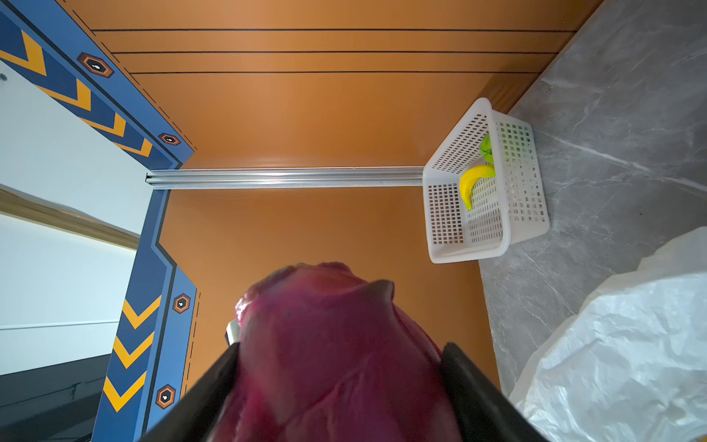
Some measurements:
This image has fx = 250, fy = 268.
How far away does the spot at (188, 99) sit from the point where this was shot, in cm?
50.1 cm.
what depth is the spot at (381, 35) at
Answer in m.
0.394 m.
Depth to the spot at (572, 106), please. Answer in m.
0.376 m.
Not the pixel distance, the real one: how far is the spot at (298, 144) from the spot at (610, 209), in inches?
23.4 in.
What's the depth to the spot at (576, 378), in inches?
7.2 in.
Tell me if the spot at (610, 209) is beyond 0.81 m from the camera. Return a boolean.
False
